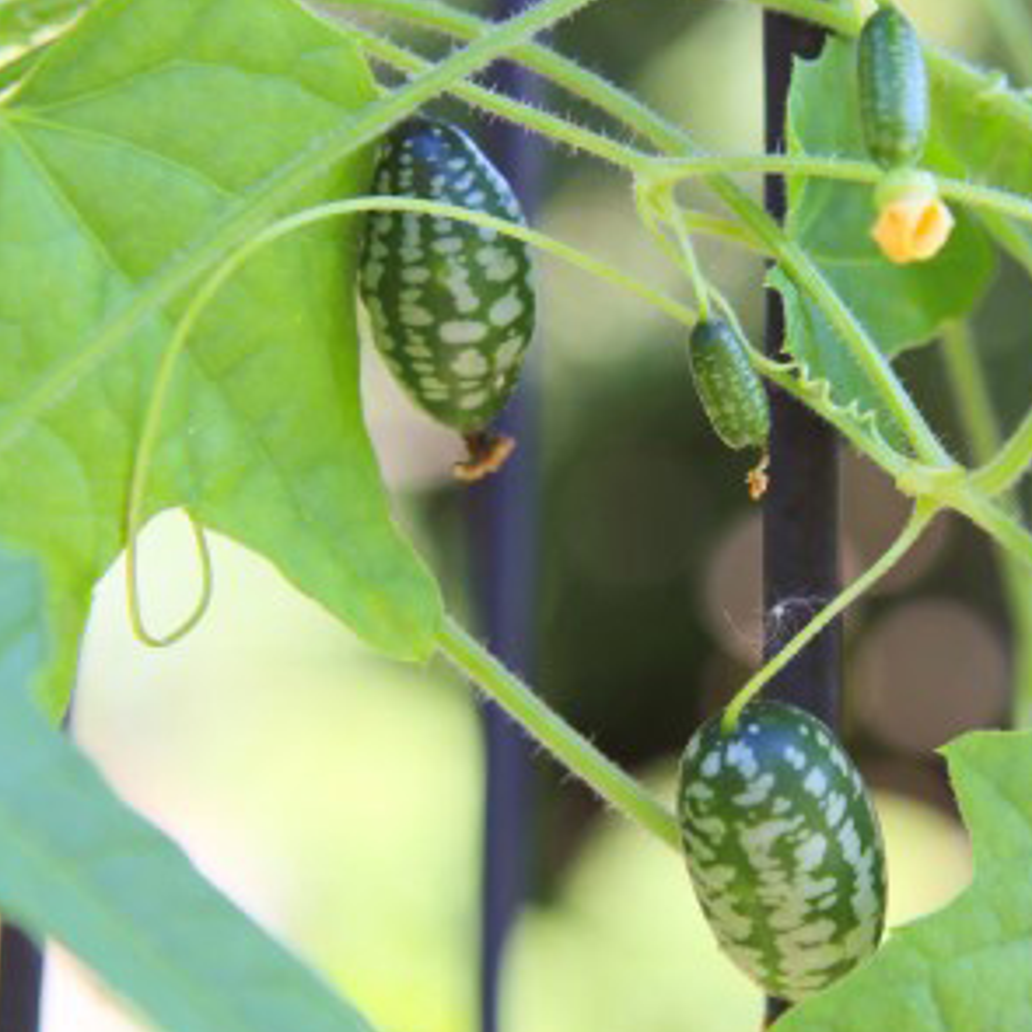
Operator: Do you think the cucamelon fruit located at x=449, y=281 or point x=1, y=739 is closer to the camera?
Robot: point x=1, y=739
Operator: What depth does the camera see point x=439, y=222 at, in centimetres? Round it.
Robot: 34
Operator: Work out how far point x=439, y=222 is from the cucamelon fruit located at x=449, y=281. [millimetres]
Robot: 5
